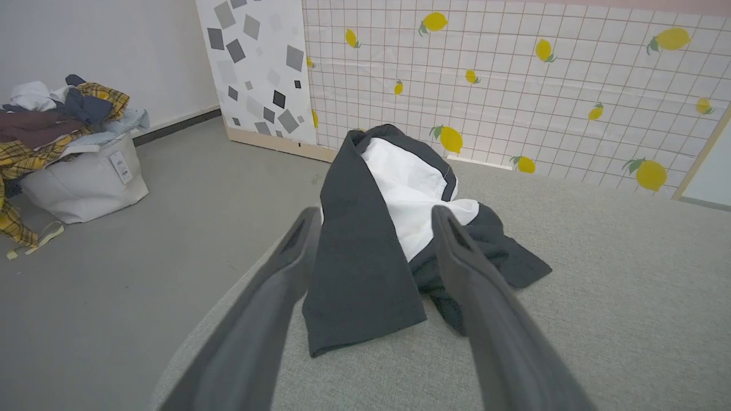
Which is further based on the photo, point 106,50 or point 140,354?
point 106,50

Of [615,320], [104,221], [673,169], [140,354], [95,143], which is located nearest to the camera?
[615,320]

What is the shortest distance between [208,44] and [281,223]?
2.920ft

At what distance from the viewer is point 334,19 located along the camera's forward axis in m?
0.963

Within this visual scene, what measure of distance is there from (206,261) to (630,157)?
4.312 feet

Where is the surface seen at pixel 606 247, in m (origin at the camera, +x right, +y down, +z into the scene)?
(0.278, 0.059, 0.310)

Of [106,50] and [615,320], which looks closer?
[615,320]

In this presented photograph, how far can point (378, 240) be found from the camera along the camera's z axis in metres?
0.272

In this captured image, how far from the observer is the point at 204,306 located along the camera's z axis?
0.722 m

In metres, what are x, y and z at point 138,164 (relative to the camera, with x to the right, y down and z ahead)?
(-0.889, -0.126, 1.093)

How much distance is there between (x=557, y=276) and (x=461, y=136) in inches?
30.89

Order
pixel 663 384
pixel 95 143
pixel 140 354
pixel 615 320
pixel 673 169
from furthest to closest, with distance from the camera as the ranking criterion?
pixel 95 143 → pixel 673 169 → pixel 140 354 → pixel 615 320 → pixel 663 384

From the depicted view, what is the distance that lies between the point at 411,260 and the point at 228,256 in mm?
781

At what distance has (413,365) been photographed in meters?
0.220

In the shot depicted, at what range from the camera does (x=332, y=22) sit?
97.1 centimetres

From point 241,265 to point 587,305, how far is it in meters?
0.827

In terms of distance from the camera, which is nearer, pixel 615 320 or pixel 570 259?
pixel 615 320

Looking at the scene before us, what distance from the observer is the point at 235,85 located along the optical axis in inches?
50.98

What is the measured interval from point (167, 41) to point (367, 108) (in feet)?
4.049

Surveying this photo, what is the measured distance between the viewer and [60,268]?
828 mm

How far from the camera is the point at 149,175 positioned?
4.238 feet

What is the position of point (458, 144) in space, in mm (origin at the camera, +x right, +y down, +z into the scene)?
(342, -186, 1010)

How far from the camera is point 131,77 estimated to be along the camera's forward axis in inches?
54.73
